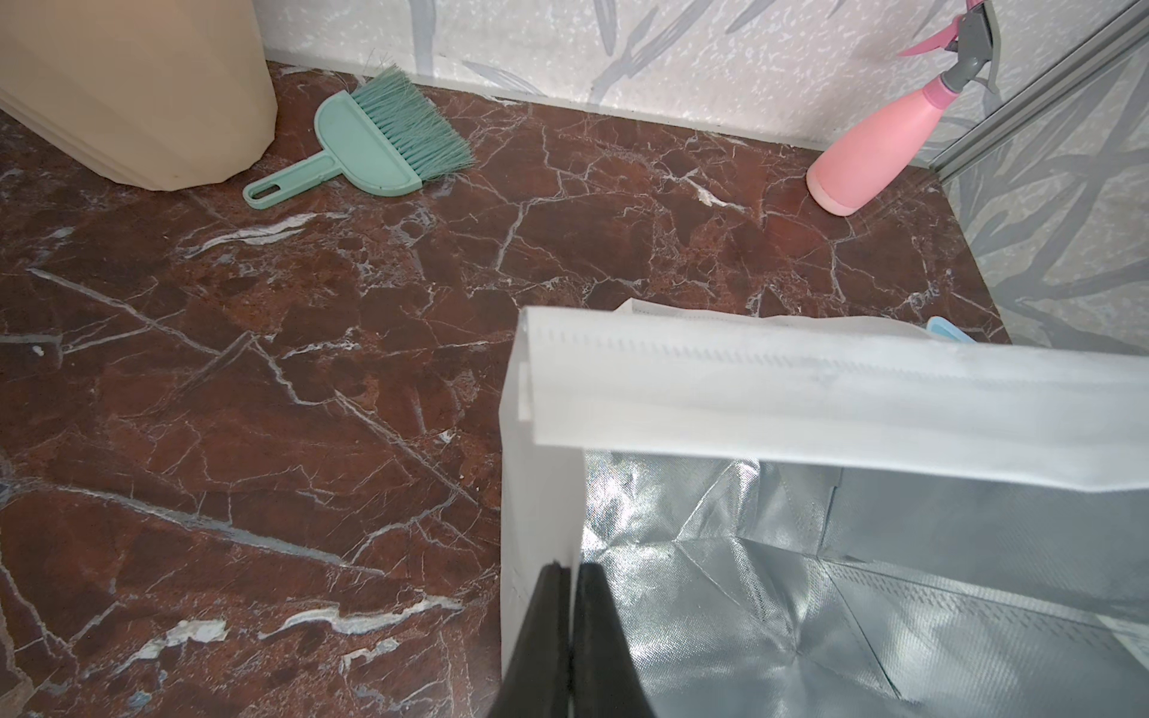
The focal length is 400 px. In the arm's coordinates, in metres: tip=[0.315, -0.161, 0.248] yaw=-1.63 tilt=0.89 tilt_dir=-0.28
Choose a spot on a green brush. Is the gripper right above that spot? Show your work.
Green brush: at (389, 140)
Going straight down, the gripper lands at: (492, 549)
Gap right in the image ≈ -0.127 m
Gap up in the image ≈ 0.343 m
Image right, in the arm's axes = (cos(yaw), sin(yaw)) = (cos(-1.63), sin(-1.63)) = (-0.059, -0.998)
Image up, in the arm's axes = (-sin(yaw), cos(yaw)) = (0.998, -0.059)
Move = gap right × image right + gap up × image up = -0.127 × (-0.059, -0.998) + 0.343 × (0.998, -0.059) = (0.350, 0.107) m
New position = tip + move = (0.315, -0.161) + (0.350, 0.107) = (0.665, -0.054) m
Length of the move = √(0.350² + 0.107²) = 0.366 m
Lined up (within 0.02 m)? 0.366 ≥ 0.02, so no
